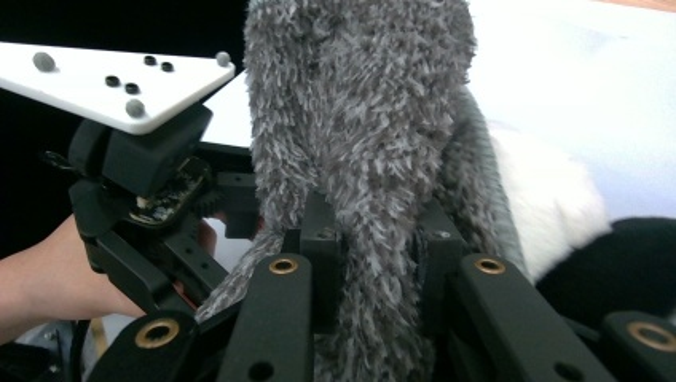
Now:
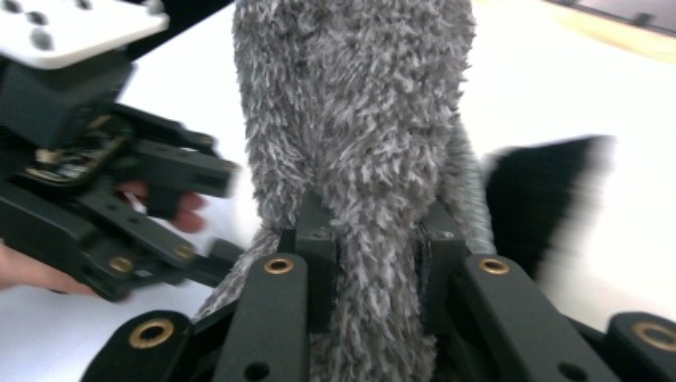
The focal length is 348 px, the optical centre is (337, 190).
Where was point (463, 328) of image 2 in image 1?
on the gripper
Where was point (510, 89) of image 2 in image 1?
[613, 86]
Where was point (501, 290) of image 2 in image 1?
on the gripper
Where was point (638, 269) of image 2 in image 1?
out of view
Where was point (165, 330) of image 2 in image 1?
on the gripper
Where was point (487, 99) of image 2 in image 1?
[584, 100]
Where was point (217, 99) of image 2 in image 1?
hidden
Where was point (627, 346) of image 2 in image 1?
on the gripper
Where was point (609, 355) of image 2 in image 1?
on the gripper
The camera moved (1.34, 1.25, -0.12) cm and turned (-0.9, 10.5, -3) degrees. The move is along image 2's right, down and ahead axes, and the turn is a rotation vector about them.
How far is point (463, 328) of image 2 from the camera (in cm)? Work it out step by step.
Match in image 1: it moves with the camera, so can't triangulate
Depth: about 6.8 cm
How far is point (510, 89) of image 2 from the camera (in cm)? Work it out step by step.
Match in image 1: (613, 86)
Lens distortion: small
Corrected for the turn = (613, 86) rotated by (0.9, -10.5, 3) degrees = (527, 104)
Disparity in x = 527 - 510 = 17 px
Pixels from centre = 527 - 337 = 190 px
Depth = (focal length * move right - pixels from centre * move ahead) / disparity = (348 * 1.34 - 190 * (-0.12)) / 17 = (466.32 - (-22.8)) / 17 = 489.12 / 17 = 28.8 cm
